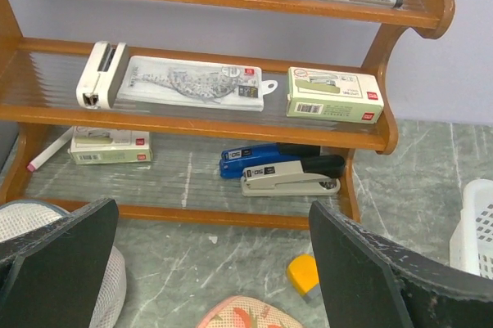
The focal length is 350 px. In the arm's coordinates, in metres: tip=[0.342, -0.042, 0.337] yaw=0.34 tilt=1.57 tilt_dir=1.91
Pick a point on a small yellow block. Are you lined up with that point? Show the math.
Small yellow block: at (300, 271)
Going straight down, the gripper lands: below the picture
Error right in the picture ≈ 0.126 m
Error up in the picture ≈ 0.104 m
Picture right, in the arm's axes = (cos(yaw), sin(yaw)) = (cos(0.34), sin(0.34)) = (0.943, 0.333)
Picture up, in the arm's axes = (-sin(yaw), cos(yaw)) = (-0.333, 0.943)
Move = error right × picture right + error up × picture up = 0.126 × (0.943, 0.333) + 0.104 × (-0.333, 0.943) = (0.084, 0.140) m
Target = tip + move = (0.342, -0.042) + (0.084, 0.140) = (0.426, 0.098) m
Distance to move = √(0.084² + 0.140²) = 0.163 m
Lined up (within 0.02 m)? 0.163 ≥ 0.02, so no
